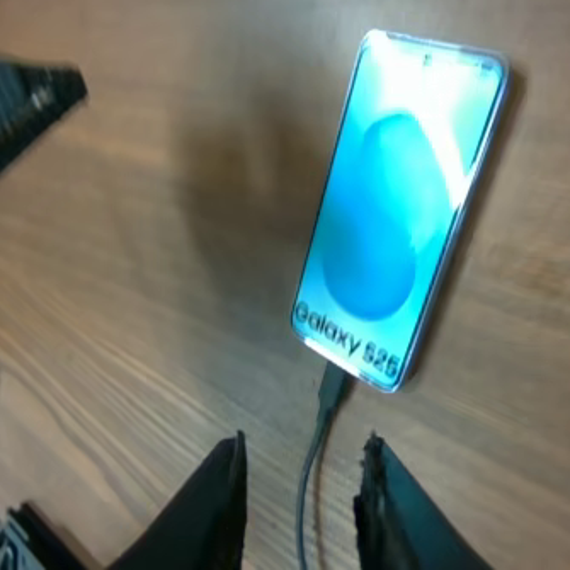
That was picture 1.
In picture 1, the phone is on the right.
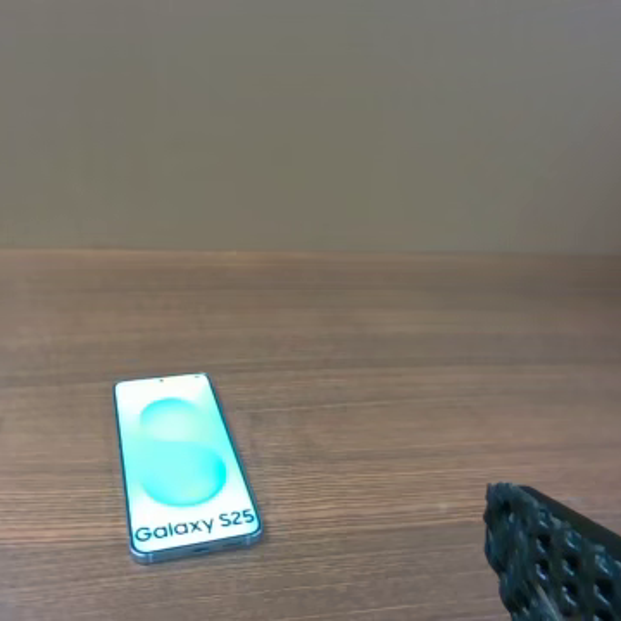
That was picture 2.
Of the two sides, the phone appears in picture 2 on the left.
